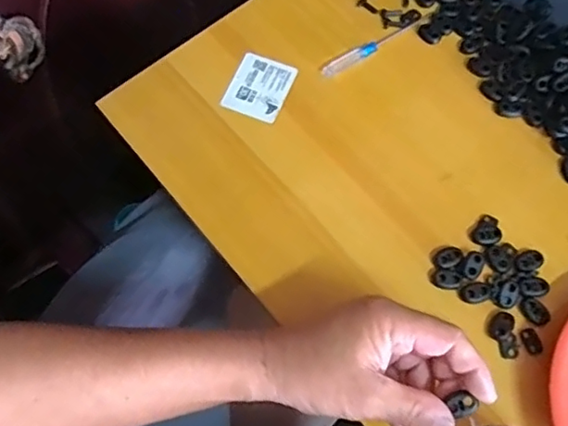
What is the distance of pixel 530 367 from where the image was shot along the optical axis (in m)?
0.420

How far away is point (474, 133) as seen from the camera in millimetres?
489

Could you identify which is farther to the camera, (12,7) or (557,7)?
(557,7)

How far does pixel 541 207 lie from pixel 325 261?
6.82 inches

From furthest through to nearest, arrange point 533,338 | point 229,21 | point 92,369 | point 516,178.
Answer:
point 229,21, point 516,178, point 533,338, point 92,369

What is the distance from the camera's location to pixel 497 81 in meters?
0.502

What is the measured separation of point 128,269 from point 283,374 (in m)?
0.209

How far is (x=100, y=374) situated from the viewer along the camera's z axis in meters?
0.342

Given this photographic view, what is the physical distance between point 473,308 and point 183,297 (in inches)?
9.25

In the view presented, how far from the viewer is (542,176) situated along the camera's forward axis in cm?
47.4

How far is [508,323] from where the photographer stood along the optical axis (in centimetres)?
42.7

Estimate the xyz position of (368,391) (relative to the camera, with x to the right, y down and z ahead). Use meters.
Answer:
(0.049, 0.103, 0.341)

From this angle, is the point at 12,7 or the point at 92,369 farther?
the point at 12,7

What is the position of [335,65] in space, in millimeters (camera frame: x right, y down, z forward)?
(44, -127, 505)

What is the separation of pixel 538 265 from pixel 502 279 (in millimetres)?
30

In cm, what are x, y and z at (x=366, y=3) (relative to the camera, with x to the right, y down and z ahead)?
(7.5, -19.1, 53.7)

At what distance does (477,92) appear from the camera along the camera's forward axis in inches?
19.83

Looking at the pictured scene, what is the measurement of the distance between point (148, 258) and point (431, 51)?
306 mm

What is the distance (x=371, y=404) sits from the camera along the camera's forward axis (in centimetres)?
34.2

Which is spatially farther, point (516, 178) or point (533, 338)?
point (516, 178)

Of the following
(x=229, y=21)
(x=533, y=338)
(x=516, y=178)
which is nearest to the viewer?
(x=533, y=338)

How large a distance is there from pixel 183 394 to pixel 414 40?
35.9 centimetres

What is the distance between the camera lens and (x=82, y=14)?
1.687ft
